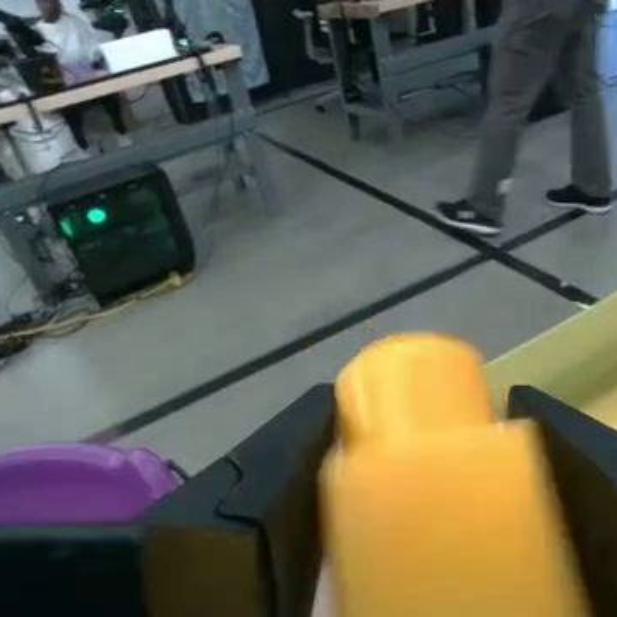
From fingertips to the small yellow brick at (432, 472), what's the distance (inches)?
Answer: The small yellow brick at (432, 472) is 1.5 in away.
